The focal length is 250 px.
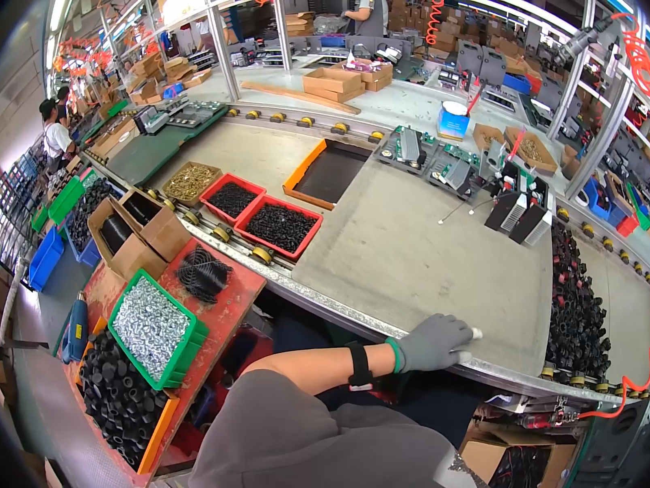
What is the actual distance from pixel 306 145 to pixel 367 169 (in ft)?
1.092

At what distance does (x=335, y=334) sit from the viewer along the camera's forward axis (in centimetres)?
69.2

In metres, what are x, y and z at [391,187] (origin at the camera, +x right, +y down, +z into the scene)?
(0.169, -0.145, 0.614)

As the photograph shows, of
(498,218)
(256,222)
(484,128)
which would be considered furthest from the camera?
(484,128)

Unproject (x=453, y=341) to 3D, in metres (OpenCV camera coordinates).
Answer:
(0.204, 0.156, 0.338)

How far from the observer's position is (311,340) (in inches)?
26.05

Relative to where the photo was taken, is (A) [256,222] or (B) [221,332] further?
(A) [256,222]

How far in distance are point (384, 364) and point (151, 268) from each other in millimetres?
556

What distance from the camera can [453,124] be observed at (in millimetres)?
667

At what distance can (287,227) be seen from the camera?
0.600 metres

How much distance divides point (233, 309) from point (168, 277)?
221 mm

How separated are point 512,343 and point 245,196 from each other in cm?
77.7

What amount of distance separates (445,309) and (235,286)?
43.4 centimetres

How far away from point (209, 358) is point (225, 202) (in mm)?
453

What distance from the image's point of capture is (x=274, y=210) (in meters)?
0.631

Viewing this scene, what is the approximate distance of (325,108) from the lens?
861 mm

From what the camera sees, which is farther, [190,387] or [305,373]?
[190,387]

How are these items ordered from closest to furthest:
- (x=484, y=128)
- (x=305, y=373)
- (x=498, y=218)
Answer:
(x=305, y=373), (x=498, y=218), (x=484, y=128)

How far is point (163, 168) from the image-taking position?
84.2 cm

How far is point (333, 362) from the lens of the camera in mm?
329

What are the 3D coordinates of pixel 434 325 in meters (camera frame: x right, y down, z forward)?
(0.180, 0.135, 0.368)

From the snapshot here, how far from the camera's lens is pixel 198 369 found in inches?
16.16

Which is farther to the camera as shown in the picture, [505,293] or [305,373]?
[505,293]
